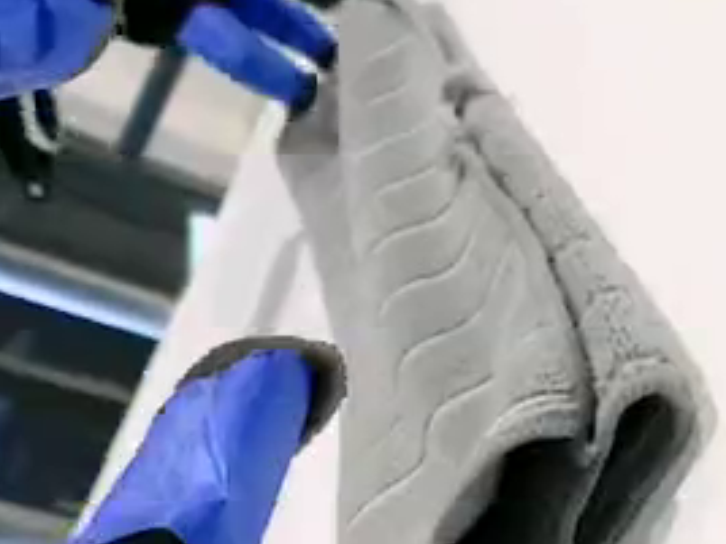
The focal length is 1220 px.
camera to point x=629, y=152 longer than camera to point x=662, y=342? Answer: Yes.
camera to point x=521, y=77 longer than camera to point x=621, y=223? Answer: Yes.
camera to point x=708, y=161 longer than camera to point x=719, y=515? Answer: Yes.
